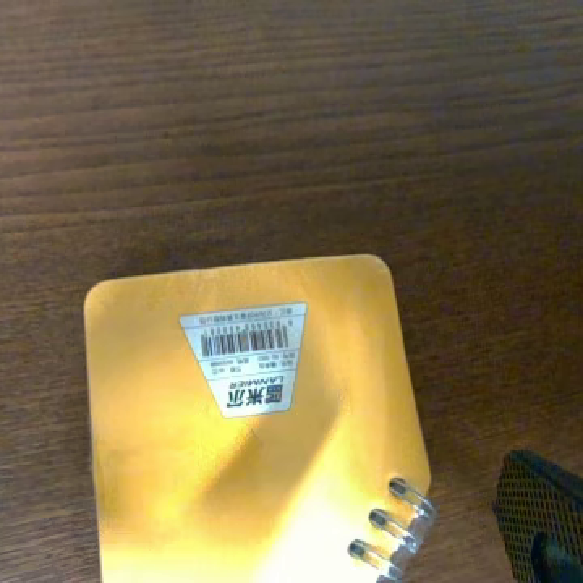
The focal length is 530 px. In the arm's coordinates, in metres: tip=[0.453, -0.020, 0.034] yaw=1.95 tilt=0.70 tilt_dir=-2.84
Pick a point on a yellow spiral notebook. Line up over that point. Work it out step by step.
Yellow spiral notebook: pixel (246, 423)
Spot straight below the gripper: (234, 465)
Offset right in the image ≈ 0.003 m
Offset up in the image ≈ 0.010 m
Image right, in the arm's axes = (cos(yaw), sin(yaw)) = (cos(1.95), sin(1.95)) = (-0.370, 0.929)
Image up, in the arm's axes = (-sin(yaw), cos(yaw)) = (-0.929, -0.370)
Move = offset right * image right + offset up * image up = 0.003 * (-0.370, 0.929) + 0.010 * (-0.929, -0.370) = (-0.010, -0.001) m
New position = tip + move = (0.453, -0.020) + (-0.010, -0.001) = (0.443, -0.021) m
Distance to move = sqrt((-0.010)^2 + (-0.001)^2) = 0.010 m
Lined up to begin with (within 0.02 m)? 0.010 < 0.02, so yes
